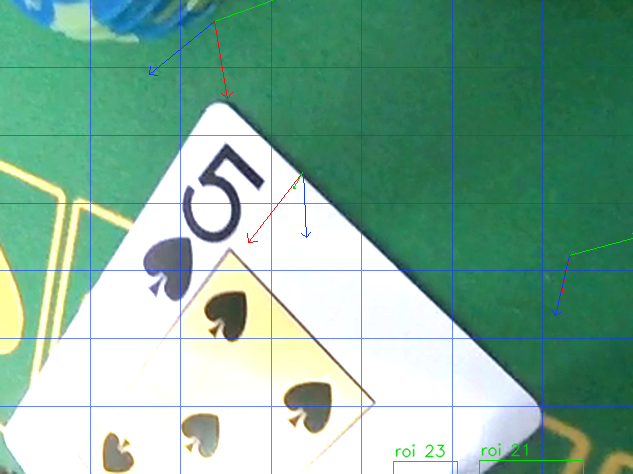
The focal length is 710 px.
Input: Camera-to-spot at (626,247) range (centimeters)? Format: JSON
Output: {"answer_cm": 8.4}
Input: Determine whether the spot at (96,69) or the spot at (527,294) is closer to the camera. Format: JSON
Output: {"answer": "spot at (527,294)"}
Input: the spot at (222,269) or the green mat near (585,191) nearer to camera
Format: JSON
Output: {"answer": "green mat near (585,191)"}
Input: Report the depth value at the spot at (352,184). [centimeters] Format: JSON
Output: {"answer_cm": 9.8}
